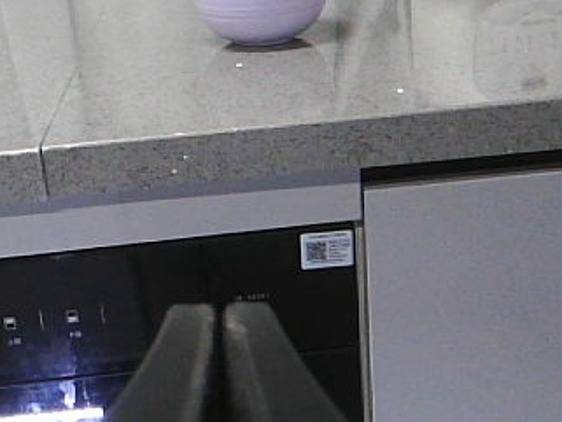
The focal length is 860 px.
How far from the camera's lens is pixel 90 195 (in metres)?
0.629

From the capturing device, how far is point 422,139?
629mm

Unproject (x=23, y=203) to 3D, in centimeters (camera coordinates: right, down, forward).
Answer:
(-18.6, -0.5, 62.6)

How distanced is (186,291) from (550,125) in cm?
29.4

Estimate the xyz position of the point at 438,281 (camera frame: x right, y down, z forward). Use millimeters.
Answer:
(121, 54, 695)

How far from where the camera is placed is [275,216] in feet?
2.169

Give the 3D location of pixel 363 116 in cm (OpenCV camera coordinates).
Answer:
(5.8, -6.7, 62.2)

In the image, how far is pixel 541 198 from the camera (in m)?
0.671

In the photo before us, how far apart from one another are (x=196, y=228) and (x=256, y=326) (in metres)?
0.548

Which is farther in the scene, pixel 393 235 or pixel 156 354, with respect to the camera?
pixel 393 235

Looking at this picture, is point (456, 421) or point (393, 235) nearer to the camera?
point (393, 235)

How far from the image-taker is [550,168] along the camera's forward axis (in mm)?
669

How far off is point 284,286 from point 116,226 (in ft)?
0.457

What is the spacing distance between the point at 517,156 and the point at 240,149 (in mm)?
208

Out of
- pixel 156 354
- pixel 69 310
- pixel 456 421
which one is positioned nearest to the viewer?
pixel 156 354

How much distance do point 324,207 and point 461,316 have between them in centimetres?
14.5

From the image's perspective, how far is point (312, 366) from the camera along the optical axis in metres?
0.723

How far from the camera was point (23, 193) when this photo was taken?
613 millimetres

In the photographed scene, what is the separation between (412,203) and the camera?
2.179 feet

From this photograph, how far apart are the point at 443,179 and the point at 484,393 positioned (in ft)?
0.640

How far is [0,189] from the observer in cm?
61.0

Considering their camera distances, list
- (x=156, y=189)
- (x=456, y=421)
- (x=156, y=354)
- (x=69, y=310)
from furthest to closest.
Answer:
(x=456, y=421), (x=69, y=310), (x=156, y=189), (x=156, y=354)
